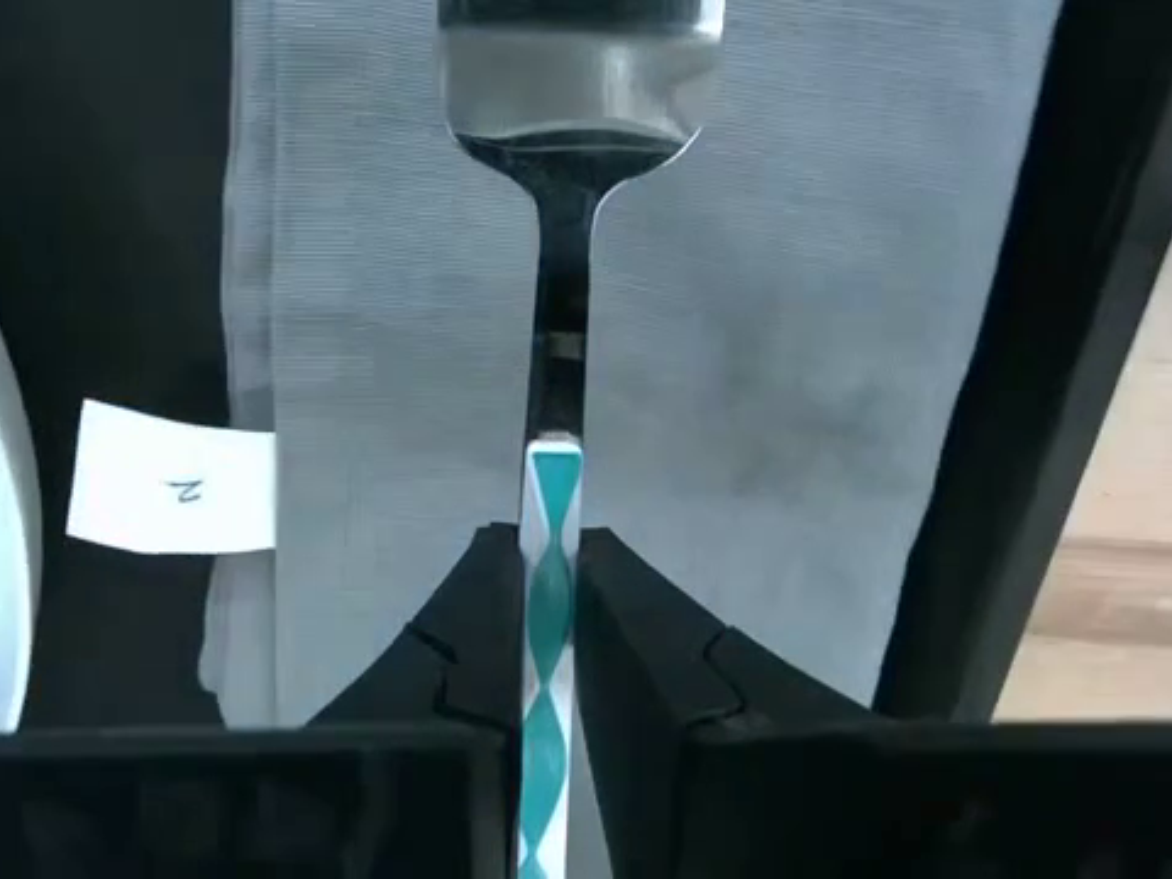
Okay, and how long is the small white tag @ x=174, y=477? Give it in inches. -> 1.3 inches
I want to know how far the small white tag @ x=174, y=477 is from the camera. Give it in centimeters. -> 14.0 centimeters
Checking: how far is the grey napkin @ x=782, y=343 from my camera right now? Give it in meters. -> 0.136 meters
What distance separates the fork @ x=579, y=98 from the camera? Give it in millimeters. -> 82 millimeters
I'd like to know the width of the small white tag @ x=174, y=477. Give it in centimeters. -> 2.4 centimeters
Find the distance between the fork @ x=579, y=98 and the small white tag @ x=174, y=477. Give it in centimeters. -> 9.7 centimeters
